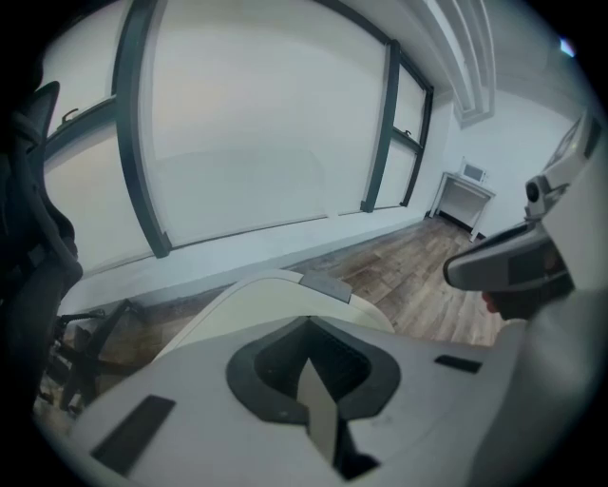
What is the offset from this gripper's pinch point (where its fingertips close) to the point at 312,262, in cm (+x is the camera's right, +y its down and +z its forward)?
(3.4, 5.0, 70.9)

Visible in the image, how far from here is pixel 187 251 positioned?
67.9 centimetres

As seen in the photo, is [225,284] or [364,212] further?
[364,212]

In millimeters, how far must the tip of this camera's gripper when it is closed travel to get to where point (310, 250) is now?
698

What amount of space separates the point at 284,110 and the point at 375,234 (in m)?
1.07

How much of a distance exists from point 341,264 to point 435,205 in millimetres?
2118

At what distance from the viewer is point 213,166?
0.61 metres

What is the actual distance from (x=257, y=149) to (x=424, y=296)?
4.026 feet

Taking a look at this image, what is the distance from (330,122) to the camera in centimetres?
76.1

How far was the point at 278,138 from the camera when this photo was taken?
2.271 ft

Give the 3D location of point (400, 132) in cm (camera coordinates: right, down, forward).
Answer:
(91.4, -106.8, 101.6)

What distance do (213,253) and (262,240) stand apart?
286 mm

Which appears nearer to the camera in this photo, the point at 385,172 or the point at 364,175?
the point at 364,175

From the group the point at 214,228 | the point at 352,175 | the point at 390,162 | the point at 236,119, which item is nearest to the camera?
the point at 236,119

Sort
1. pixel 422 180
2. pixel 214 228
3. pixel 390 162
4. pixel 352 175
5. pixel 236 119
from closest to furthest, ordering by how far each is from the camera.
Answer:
pixel 236 119
pixel 214 228
pixel 352 175
pixel 390 162
pixel 422 180

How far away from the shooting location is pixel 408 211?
158.9cm

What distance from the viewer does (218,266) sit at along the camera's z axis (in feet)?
2.04

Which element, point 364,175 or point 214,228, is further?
point 364,175

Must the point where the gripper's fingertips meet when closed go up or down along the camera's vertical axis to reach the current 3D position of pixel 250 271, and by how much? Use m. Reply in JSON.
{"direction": "down", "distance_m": 0.080}

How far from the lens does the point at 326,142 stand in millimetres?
831

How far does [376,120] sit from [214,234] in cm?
150.5

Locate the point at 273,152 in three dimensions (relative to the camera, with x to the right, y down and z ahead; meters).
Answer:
(-0.179, -0.519, 0.723)

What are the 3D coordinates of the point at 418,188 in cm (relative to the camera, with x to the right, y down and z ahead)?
(149.8, -73.1, 153.5)

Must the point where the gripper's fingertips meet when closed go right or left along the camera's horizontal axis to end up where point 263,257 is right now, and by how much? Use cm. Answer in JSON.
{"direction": "left", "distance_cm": 21.5}

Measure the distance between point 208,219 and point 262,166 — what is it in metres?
0.43

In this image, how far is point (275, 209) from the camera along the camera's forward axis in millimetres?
930

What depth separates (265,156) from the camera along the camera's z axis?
71.5cm
